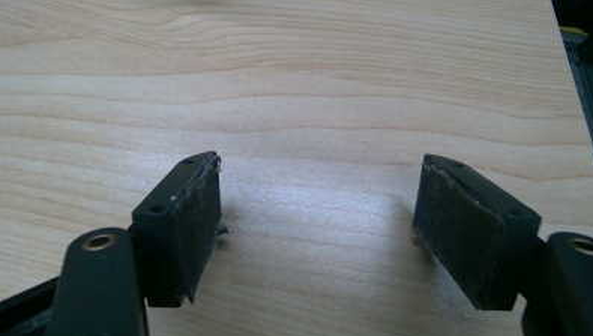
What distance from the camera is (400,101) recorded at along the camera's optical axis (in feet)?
0.431

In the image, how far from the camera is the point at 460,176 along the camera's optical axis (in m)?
0.077

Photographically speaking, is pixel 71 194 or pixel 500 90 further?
pixel 500 90

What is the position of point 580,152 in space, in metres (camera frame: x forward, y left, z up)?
(0.122, -0.106, 0.006)

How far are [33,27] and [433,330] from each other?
0.660 feet

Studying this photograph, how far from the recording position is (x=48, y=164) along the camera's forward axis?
0.114m

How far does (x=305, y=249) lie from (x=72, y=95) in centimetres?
11.1

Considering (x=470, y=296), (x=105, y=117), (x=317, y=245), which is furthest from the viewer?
(x=105, y=117)

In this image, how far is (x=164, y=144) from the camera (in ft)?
0.391

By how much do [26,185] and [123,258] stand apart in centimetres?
8.3

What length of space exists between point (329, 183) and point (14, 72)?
0.139 m

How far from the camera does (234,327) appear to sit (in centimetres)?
9.2

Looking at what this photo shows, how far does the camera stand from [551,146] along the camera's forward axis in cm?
12.3

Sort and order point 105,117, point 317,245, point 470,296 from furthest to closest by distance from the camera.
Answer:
point 105,117
point 317,245
point 470,296

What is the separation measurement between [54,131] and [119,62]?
0.128ft

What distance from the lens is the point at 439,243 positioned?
0.082 metres

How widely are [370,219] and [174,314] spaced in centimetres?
6.6

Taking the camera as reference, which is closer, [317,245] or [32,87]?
[317,245]

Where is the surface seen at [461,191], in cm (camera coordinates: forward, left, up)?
(7.4, -3.7, -0.5)

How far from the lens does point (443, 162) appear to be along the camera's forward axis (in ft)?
0.279

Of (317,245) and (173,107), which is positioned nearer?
(317,245)

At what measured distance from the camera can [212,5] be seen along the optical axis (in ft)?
0.513

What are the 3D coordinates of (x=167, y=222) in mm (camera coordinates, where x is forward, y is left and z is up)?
(62, 25, -11)
